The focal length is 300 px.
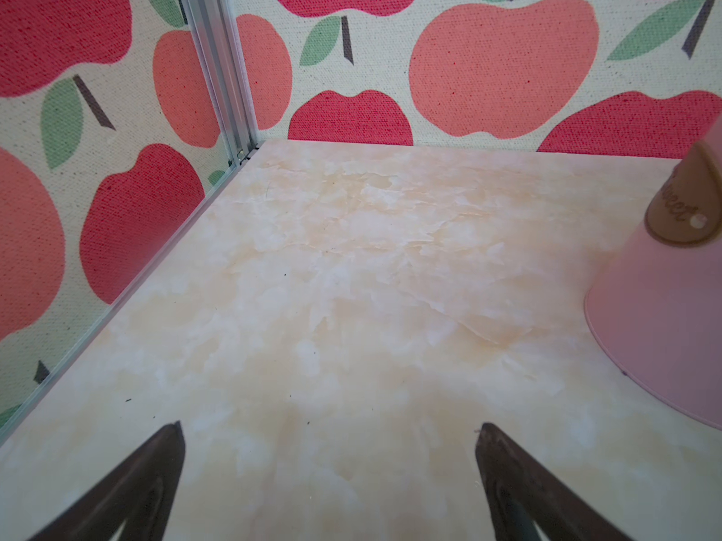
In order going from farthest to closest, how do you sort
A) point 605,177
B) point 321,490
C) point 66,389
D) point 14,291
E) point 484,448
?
point 605,177 → point 14,291 → point 66,389 → point 321,490 → point 484,448

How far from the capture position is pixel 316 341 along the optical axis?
7.96 inches

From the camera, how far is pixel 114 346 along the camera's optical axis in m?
0.20

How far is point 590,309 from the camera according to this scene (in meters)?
0.22

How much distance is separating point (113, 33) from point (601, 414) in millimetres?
450

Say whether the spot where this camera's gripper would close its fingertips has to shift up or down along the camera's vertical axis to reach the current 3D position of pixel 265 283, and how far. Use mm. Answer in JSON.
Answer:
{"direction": "up", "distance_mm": 39}

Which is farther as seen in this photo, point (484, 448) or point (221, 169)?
point (221, 169)

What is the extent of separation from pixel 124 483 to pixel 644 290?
231 millimetres

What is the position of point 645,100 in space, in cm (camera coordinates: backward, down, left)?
(-36.2, -17.3, -30.4)

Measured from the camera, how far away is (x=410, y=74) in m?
0.37

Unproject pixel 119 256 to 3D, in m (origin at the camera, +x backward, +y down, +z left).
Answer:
(-0.277, -0.013, 0.242)

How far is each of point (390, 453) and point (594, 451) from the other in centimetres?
10.1

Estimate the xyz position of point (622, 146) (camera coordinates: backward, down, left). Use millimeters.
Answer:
(-395, -138, -306)

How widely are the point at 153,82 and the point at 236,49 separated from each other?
0.423ft

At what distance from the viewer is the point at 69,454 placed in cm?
15.1

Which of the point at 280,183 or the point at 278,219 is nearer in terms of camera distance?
the point at 278,219

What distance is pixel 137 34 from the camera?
27.0cm

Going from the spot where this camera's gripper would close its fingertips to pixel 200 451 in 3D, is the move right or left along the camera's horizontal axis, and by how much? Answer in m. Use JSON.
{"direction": "left", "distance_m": 0.075}

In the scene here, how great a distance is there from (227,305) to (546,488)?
206mm

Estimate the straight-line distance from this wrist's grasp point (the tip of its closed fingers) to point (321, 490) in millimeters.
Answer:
75

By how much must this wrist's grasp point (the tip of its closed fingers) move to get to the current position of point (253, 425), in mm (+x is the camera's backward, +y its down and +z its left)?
(-72, 32, 50)

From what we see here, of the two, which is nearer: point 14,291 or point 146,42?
point 14,291

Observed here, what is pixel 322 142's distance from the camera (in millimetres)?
401

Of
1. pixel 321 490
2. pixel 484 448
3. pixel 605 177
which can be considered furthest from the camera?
pixel 605 177

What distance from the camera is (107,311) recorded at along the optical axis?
0.888 ft

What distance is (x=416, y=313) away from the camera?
21.9cm
